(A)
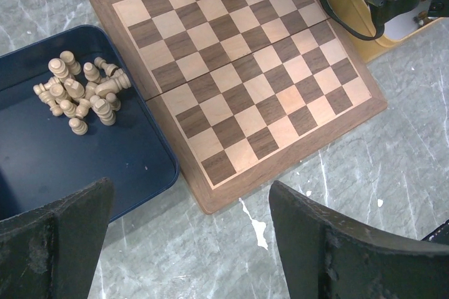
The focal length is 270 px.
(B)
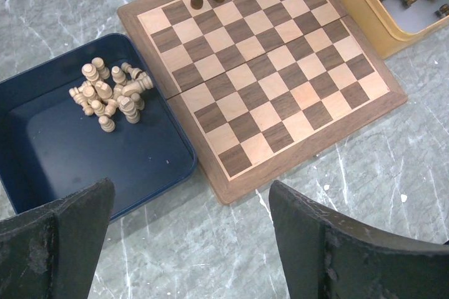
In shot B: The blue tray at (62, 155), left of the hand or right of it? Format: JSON {"value": "left"}
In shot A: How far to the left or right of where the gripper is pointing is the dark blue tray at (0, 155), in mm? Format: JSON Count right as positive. {"right_mm": -211}
